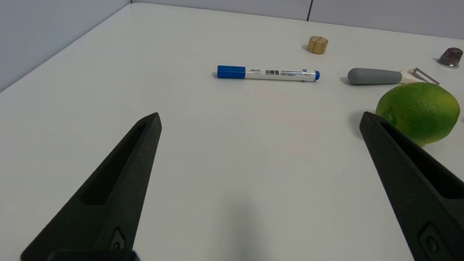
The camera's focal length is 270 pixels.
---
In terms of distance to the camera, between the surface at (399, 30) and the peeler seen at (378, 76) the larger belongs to the surface at (399, 30).
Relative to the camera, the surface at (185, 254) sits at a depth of 7.2in.
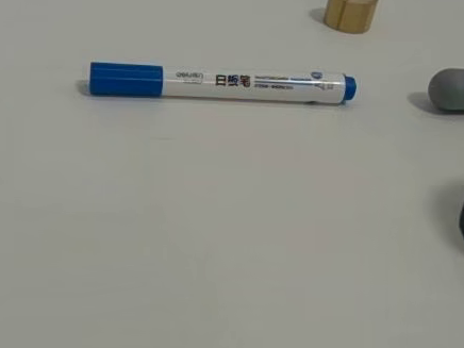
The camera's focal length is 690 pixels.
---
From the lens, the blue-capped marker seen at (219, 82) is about 14.5in away.
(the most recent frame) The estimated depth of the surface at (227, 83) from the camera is 14.6in.
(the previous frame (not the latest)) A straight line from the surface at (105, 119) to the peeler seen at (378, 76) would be 14.2in long.
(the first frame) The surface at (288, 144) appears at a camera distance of 10.7in.
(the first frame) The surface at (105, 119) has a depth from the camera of 11.2in.
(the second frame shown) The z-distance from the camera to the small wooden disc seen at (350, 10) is 18.5in.
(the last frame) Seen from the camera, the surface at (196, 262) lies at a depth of 10.6in.
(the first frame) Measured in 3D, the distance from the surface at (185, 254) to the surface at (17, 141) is 7.7in.
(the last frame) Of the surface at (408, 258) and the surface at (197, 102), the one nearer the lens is the surface at (408, 258).
